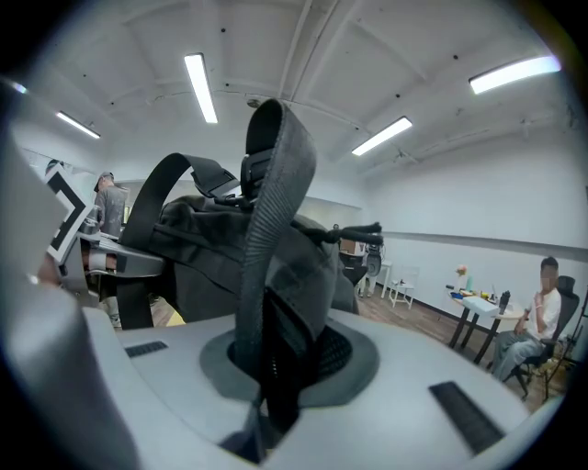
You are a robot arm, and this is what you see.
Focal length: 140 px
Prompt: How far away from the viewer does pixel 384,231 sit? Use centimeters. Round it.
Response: Around 329 cm.

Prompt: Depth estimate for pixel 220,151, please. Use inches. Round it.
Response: 106 in from the camera.

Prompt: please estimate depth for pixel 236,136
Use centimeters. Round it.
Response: About 273 cm from the camera.

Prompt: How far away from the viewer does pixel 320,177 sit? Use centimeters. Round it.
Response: 345 cm.

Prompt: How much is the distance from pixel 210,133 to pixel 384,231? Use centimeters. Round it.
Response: approx 500 cm

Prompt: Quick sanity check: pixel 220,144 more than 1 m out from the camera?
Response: Yes

